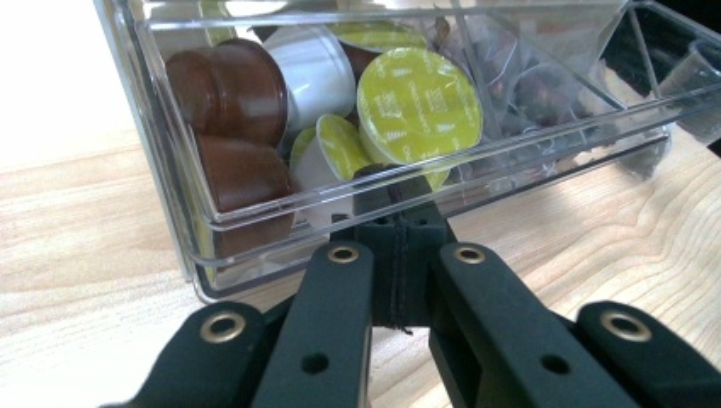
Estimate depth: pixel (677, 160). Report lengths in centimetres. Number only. 34.5
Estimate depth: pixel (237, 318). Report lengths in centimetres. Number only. 6.3
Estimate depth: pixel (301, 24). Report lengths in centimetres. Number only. 15.8
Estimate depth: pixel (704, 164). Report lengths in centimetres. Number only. 35.2
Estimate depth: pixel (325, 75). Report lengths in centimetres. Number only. 15.3
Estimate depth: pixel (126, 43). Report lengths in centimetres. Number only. 10.8
